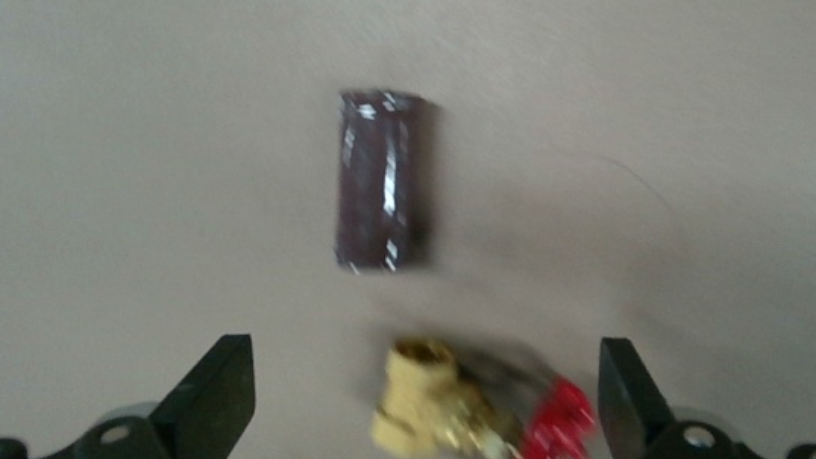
- d(the red handle at (x=551, y=446), the dark brown capacitor at (x=379, y=179)) (centimetres): 10
- width of the dark brown capacitor at (x=379, y=179) in scene (centimetres): 3
- the dark brown capacitor at (x=379, y=179) longest dimension (centimetres): 6
- the red handle at (x=551, y=446) camera distance (centimetres): 17
